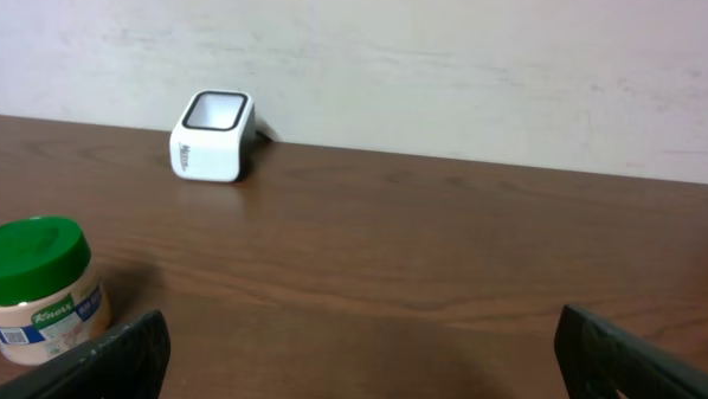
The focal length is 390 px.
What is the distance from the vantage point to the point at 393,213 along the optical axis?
1.494 ft

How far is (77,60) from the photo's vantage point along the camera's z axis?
0.60 metres

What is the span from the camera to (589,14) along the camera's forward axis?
49.3 cm

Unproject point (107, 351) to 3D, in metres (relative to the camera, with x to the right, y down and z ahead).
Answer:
(-0.048, 0.029, 0.074)

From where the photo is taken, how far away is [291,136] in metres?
0.62

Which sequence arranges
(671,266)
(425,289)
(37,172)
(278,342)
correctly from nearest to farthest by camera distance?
1. (278,342)
2. (425,289)
3. (671,266)
4. (37,172)

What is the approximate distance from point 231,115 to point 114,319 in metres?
0.28

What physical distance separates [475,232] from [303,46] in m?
0.35

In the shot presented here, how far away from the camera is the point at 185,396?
0.25 metres

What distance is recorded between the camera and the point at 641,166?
0.58 metres

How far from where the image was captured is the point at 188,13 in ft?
1.79

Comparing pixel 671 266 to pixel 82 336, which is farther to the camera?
pixel 671 266

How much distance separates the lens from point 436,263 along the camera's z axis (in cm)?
38.0

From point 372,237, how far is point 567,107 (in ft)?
1.20

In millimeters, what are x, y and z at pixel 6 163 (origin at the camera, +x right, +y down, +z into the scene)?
(-454, -46, 502)

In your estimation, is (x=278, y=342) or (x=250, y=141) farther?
(x=250, y=141)

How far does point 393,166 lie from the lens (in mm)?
566

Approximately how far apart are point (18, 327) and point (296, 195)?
29.0 centimetres

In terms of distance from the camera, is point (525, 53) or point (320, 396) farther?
point (525, 53)

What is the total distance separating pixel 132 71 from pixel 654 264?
741 mm

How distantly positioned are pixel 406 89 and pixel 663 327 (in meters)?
0.41

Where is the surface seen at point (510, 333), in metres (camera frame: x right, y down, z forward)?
(0.127, 0.109, 0.308)

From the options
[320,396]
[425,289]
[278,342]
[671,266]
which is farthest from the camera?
[671,266]
